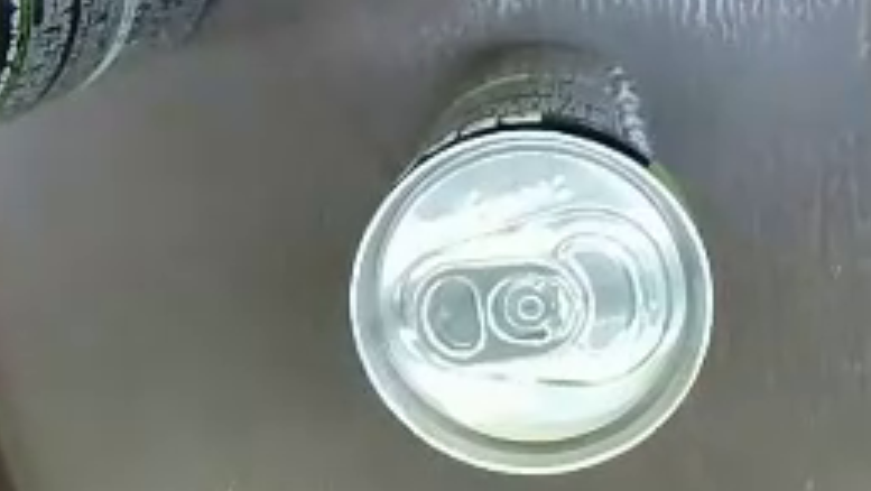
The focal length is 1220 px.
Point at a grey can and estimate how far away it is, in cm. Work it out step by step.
Position in the image: (533, 290)
Edge pixels: (358, 346), (679, 200)
Size in the image = sqrt((679 - 358)**2 + (346 - 200)**2) = 353 px
True size ~ 4.9 cm
Distance = focal length * true size / size in the image = 1220 * 4.9 / 353 = 16.9 cm
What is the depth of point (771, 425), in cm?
30.1
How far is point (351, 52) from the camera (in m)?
0.28
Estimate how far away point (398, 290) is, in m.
0.17
